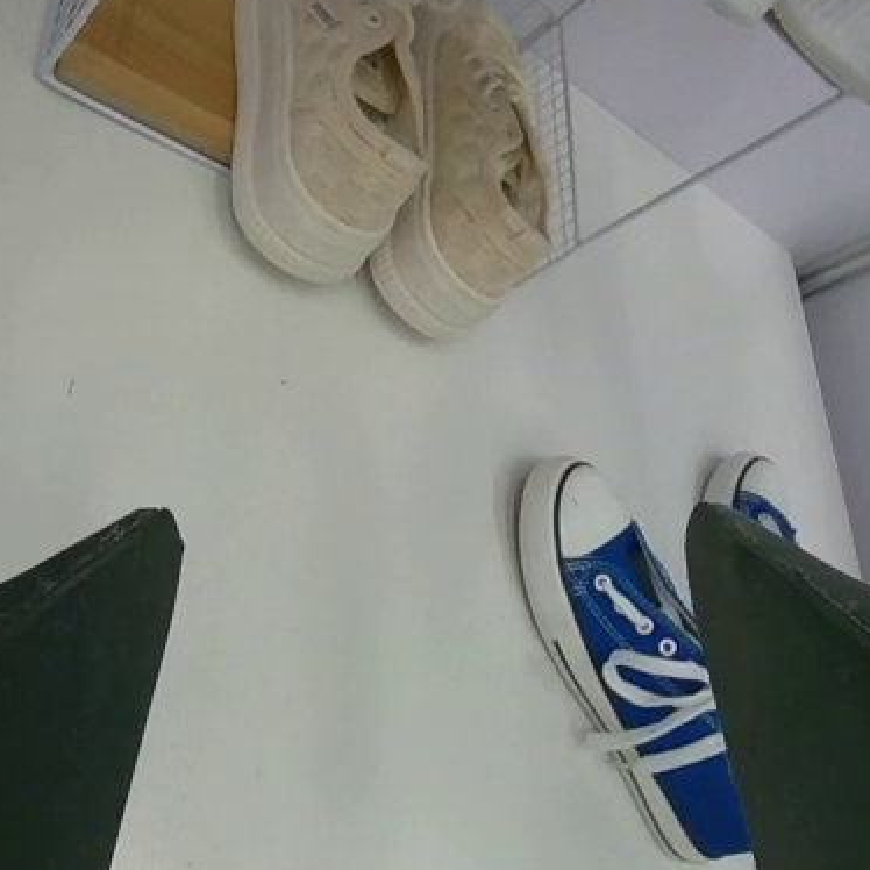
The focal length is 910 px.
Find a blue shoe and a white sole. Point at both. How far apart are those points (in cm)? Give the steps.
Blue shoe: at (615, 626), depth ≈ 51.2 cm
White sole: at (547, 598), depth ≈ 51.4 cm
Difference in the image plane ≈ 4.1 cm
Depth difference = 51.4 − 51.2 = 0.2 cm
Distance = √(difference in the image plane² + depth difference²) = √(4.1² + 0.2²) = 4.1 cm
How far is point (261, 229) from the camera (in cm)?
44.6
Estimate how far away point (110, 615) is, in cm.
11.8
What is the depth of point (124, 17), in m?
0.454
